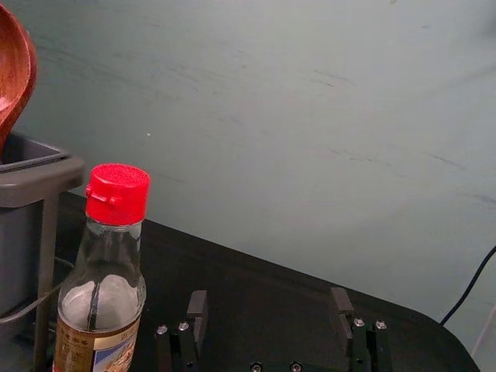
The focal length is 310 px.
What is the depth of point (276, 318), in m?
0.335
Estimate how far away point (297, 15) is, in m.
0.597
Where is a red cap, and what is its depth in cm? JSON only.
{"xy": [118, 187], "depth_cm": 14.8}
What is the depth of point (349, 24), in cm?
58.7
